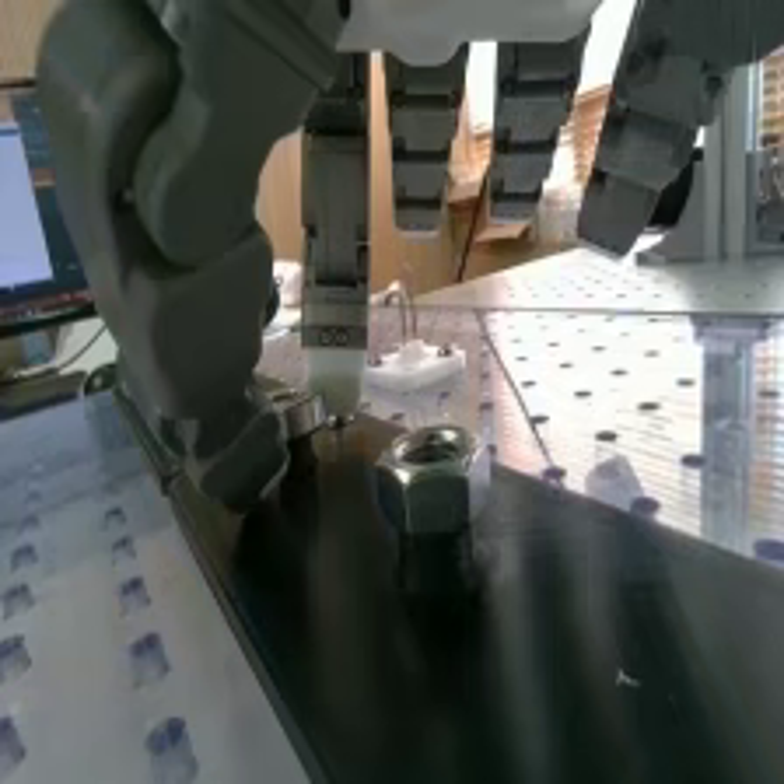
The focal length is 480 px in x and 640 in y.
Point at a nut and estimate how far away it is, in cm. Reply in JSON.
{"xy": [432, 481], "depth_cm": 8.0}
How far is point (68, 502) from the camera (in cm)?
17.4
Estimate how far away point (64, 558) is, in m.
0.14
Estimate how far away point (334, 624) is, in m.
0.08
